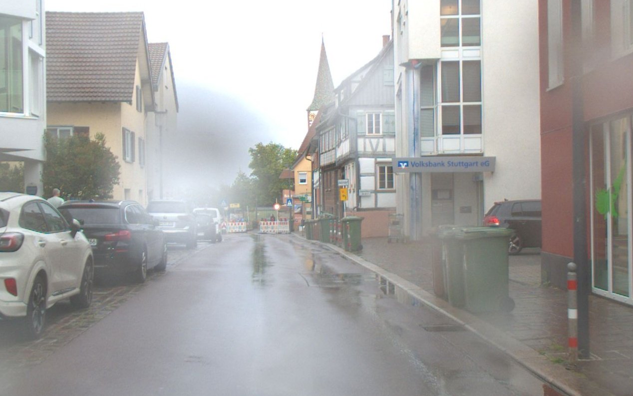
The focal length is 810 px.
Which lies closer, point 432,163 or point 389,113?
point 432,163

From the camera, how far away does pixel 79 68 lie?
39.5 m

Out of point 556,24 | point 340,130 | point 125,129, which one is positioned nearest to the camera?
point 556,24

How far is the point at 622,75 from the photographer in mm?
10583

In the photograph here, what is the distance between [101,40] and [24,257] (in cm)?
3507

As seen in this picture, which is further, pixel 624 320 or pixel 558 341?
pixel 624 320

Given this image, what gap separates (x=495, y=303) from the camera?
1068 cm

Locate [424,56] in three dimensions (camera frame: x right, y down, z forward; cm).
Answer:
(365, -458, 2755)

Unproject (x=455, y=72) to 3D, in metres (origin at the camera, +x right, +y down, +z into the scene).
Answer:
(4.78, -4.12, 27.96)

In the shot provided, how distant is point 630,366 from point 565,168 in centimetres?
627

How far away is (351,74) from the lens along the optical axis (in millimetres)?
50023

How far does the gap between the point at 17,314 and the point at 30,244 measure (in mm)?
736

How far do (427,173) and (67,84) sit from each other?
18.7 meters

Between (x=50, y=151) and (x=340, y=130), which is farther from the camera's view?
(x=340, y=130)

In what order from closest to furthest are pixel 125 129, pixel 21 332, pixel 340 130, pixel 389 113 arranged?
pixel 21 332
pixel 125 129
pixel 389 113
pixel 340 130

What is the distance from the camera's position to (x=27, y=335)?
8020 millimetres

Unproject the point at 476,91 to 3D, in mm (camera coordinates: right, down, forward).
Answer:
(5498, -3496, 27947)

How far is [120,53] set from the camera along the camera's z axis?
133 feet

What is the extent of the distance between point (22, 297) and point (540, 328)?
18.6 ft

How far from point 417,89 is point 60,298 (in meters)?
19.7

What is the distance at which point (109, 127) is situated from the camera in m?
38.8

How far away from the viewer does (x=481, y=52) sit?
27.7 metres

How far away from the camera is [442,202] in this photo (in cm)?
2997
